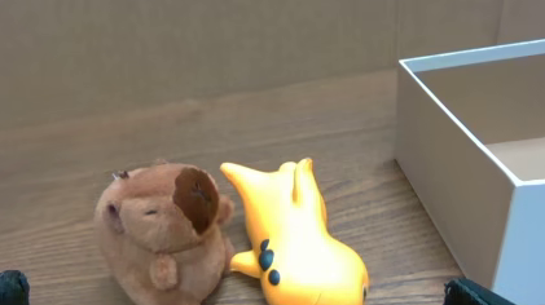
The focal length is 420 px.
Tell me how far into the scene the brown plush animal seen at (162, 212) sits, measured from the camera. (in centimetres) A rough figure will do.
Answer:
25 centimetres.
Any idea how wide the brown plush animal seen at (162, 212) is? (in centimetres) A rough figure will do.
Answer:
10 centimetres.
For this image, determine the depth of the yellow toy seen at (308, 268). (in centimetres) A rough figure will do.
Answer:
24 centimetres.
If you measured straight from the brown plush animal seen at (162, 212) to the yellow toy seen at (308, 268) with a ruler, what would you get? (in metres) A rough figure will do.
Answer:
0.09 metres.
